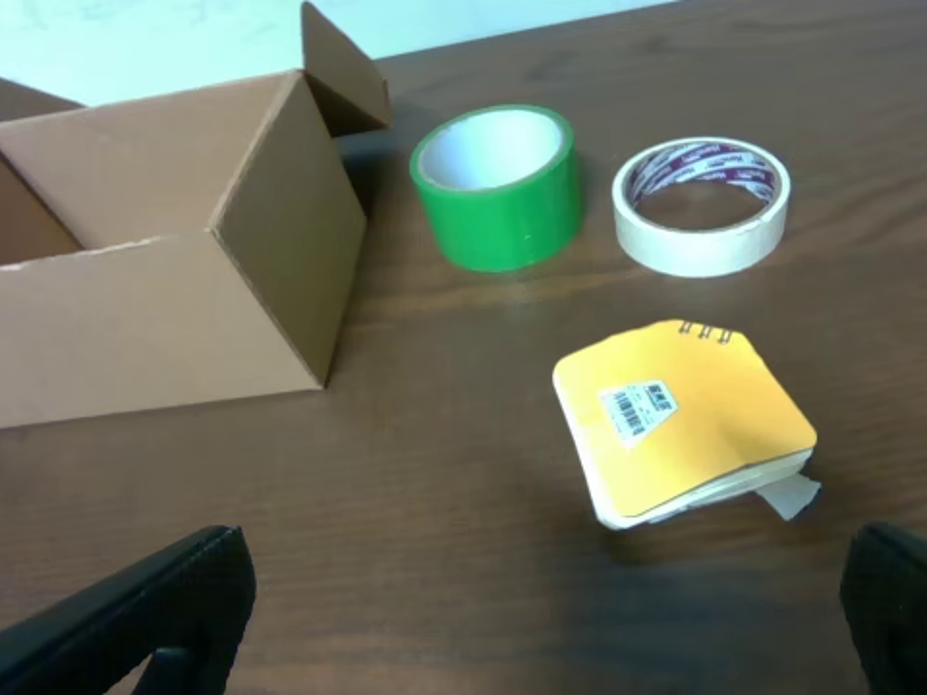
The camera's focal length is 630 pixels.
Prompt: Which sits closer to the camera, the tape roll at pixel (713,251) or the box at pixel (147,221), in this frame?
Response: the tape roll

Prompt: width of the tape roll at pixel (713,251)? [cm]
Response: 8.3 cm

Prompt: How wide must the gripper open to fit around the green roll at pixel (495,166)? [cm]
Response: 7.9 cm

